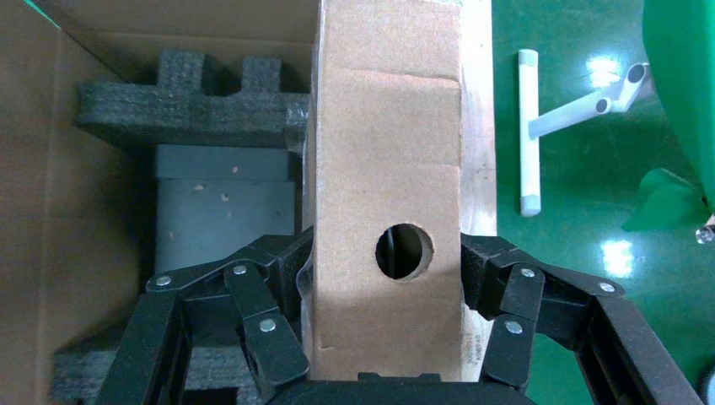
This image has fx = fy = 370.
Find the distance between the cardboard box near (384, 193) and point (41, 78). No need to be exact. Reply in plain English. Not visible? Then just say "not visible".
About 35 centimeters apart.
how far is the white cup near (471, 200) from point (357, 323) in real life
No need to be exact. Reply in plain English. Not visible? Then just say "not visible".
not visible
